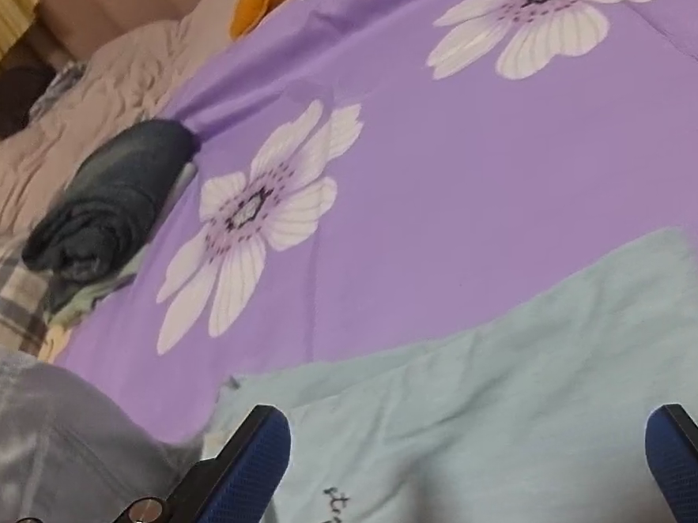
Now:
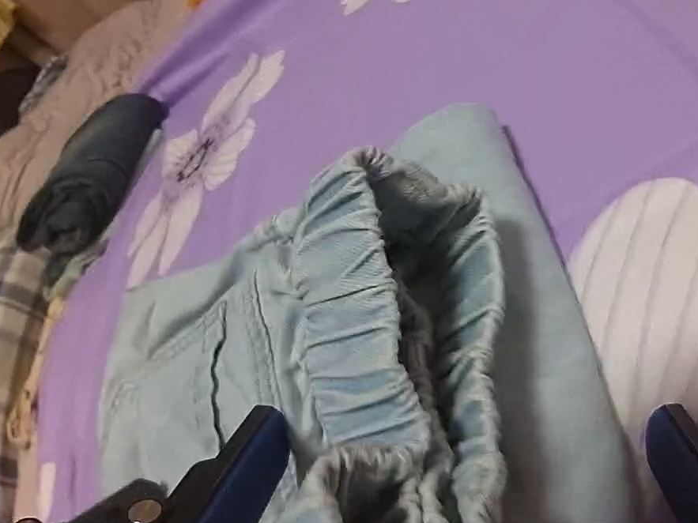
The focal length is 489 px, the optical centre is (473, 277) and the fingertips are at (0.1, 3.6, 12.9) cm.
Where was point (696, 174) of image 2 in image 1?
out of view
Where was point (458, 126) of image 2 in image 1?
[677, 256]
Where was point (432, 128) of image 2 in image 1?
[650, 251]
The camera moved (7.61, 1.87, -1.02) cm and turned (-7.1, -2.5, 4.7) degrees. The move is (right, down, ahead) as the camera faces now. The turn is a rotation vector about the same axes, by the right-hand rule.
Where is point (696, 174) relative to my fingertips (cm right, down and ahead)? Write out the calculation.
Match in image 1: out of view, so can't triangulate
Depth by eye ≈ 12.7 cm
Right of the camera ≈ 6.4 cm
Down from the camera ≈ -2.9 cm
Offset = (right, down, depth) − fingertips = (6.4, -2.9, 12.7) − (0.1, 3.6, 12.9) = (6.3, -6.5, -0.2) cm
Between the fingers? no
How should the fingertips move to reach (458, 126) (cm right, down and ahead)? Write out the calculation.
Match in image 1: (677, 256)
Lens distortion: small
Without the rotation = (677, 256) rotated by (7.1, 2.5, -4.7) degrees = (701, 175)
Shift in x = 701 − 458 = 243 px
Pixels from centre = 701 − 473 = 228 px
Depth = (focal length × move right − pixels from centre × move ahead) / shift = (489 × 7.61 − 228 × (-1.02)) / 243 = (3721.29 − (-232.56)) / 243 = 3953.85 / 243 = 16.3 cm
Right of the camera ≈ -0.5 cm
Down from the camera ≈ -5.2 cm
Offset = (right, down, depth) − fingertips = (-0.5, -5.2, 16.3) − (0.1, 3.6, 12.9) = (-0.6, -8.8, 3.4) cm
Between the fingers? no
